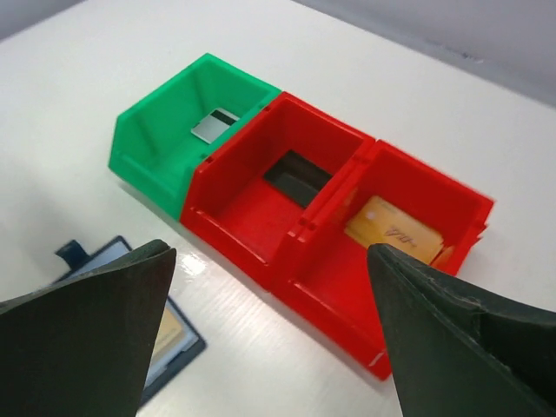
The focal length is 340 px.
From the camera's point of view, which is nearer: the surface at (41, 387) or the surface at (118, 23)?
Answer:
the surface at (41, 387)
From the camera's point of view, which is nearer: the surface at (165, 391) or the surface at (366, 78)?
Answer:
the surface at (165, 391)
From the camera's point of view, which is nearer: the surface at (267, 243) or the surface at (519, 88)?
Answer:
the surface at (267, 243)
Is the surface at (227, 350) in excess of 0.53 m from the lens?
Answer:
no
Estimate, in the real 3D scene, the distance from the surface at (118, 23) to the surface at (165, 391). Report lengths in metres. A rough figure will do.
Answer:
~0.62 m
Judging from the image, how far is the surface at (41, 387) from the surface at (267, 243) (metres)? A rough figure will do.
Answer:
~0.30 m
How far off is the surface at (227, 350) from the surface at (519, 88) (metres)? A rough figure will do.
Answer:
~0.54 m
